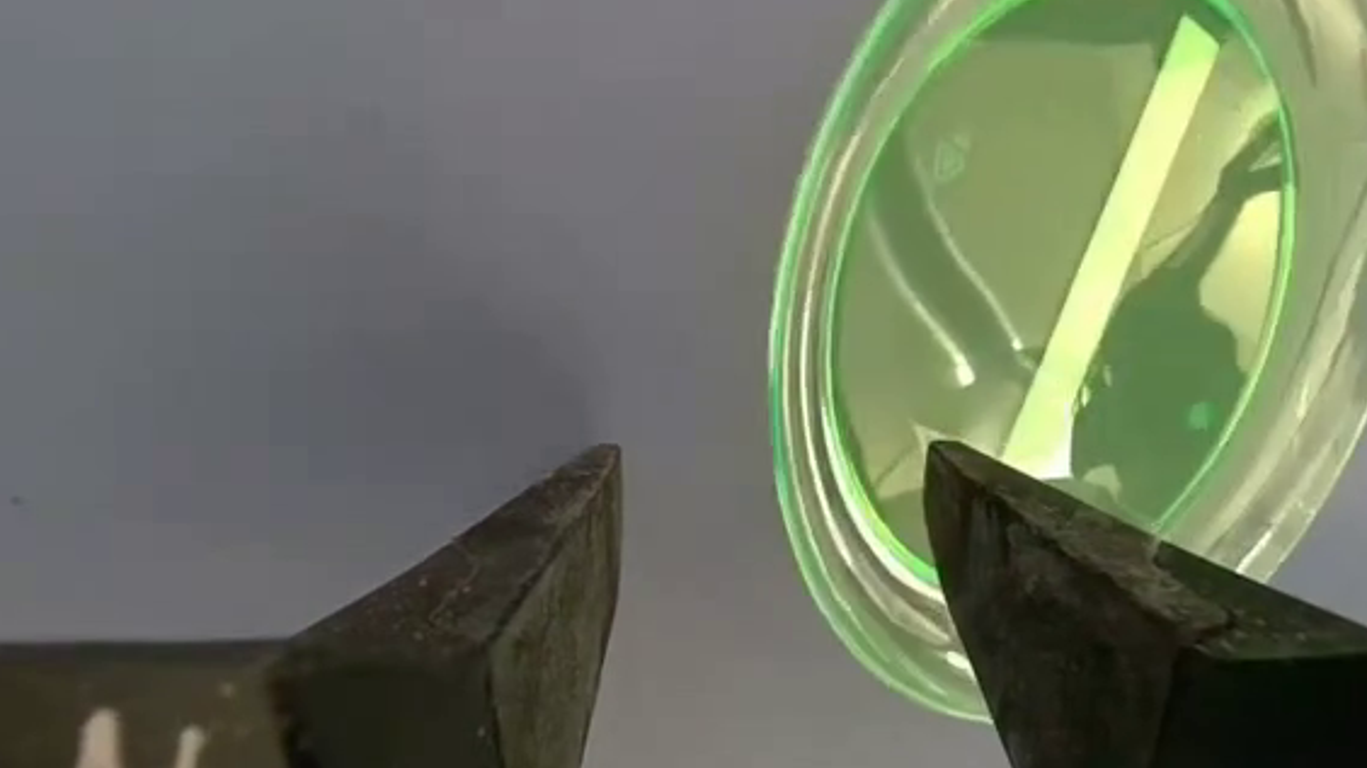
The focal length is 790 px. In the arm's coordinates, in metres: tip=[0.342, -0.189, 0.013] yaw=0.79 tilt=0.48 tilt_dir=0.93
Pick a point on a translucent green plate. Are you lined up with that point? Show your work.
Translucent green plate: at (1101, 250)
Where the gripper would land: (731, 449)
Error right in the image ≈ 0.074 m
Error up in the image ≈ 0.026 m
Image right, in the arm's axes = (cos(yaw), sin(yaw)) = (cos(0.79), sin(0.79)) = (0.704, 0.710)
Image up, in the arm's axes = (-sin(yaw), cos(yaw)) = (-0.710, 0.704)
Move = error right * image right + error up * image up = 0.074 * (0.704, 0.710) + 0.026 * (-0.710, 0.704) = (0.034, 0.071) m
Goal = tip + move = (0.342, -0.189) + (0.034, 0.071) = (0.376, -0.118) m
Length of the move = sqrt(0.034^2 + 0.071^2) = 0.079 m
Lined up (within 0.02 m)? 0.079 >= 0.02, so no
